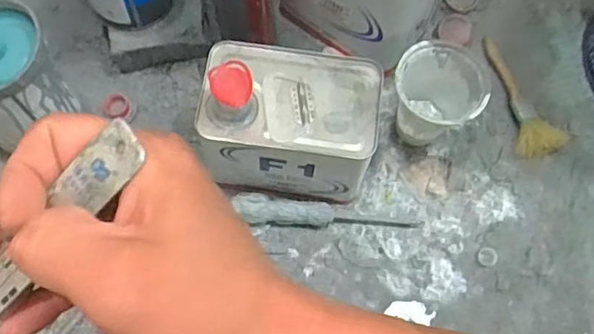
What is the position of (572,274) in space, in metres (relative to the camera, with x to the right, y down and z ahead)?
(0.294, 0.115, 0.634)

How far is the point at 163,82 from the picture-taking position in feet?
2.314

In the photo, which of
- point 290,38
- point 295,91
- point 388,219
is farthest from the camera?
point 290,38

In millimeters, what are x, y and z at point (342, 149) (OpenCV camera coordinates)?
(41, -15, 535)

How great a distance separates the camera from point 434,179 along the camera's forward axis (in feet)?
2.188

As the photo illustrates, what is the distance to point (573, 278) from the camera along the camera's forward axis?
631 millimetres

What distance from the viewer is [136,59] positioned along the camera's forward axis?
2.294 ft

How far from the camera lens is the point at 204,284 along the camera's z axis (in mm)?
194

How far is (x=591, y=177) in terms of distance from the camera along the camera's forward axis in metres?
0.671

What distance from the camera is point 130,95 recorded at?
27.43 inches

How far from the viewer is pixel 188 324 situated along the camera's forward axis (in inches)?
7.49

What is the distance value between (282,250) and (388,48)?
0.250 meters

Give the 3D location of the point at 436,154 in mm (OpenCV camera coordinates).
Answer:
(159, -14, 677)

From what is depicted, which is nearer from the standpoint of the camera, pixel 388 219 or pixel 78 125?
pixel 78 125

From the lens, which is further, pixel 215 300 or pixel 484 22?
pixel 484 22

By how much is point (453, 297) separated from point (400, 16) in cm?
29.9

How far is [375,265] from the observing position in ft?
2.064

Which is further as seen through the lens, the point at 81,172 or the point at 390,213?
the point at 390,213

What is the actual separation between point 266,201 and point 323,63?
156 millimetres

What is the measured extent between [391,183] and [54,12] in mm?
480

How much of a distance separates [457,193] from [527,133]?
0.344ft

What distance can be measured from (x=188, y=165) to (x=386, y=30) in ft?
1.513

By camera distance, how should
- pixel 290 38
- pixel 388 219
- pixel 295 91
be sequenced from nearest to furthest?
1. pixel 295 91
2. pixel 388 219
3. pixel 290 38
